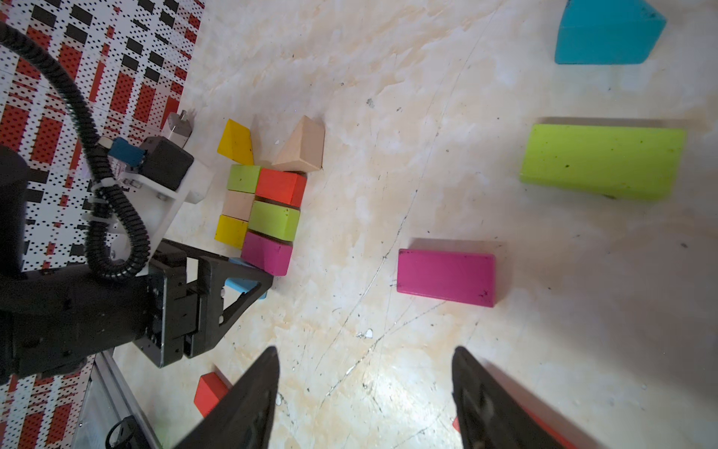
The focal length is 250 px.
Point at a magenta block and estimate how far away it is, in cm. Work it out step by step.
Pixel: (452, 276)
Edge pixels: (397, 275), (495, 280)
Apparent span = √((495 − 397)² + (280 − 275)²) = 98 px
Physical span ≈ 5.9 cm
Distance from the camera = focal length × physical span ÷ apparent span = 250 × 5.9 ÷ 98 = 15.1 cm
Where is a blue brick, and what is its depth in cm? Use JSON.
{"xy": [609, 31], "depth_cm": 12.6}
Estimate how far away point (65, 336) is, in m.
0.143
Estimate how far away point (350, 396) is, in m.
0.196
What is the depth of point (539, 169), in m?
0.141
